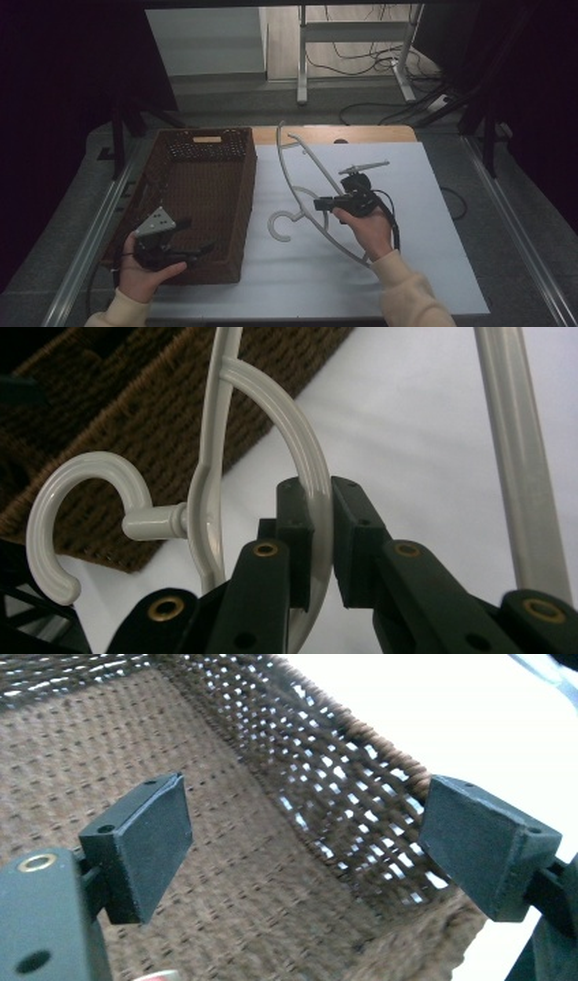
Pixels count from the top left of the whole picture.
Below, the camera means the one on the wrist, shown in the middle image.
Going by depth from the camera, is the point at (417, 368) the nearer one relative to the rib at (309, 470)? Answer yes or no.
No
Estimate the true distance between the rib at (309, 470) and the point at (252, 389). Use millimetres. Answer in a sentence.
The real-world distance between the rib at (309, 470) and the point at (252, 389) is approximately 32mm.
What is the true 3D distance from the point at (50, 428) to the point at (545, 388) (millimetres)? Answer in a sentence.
The real-world distance between the point at (50, 428) and the point at (545, 388) is approximately 524mm.
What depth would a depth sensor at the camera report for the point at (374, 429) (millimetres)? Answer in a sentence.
The camera sees the point at (374, 429) at a depth of 253mm.
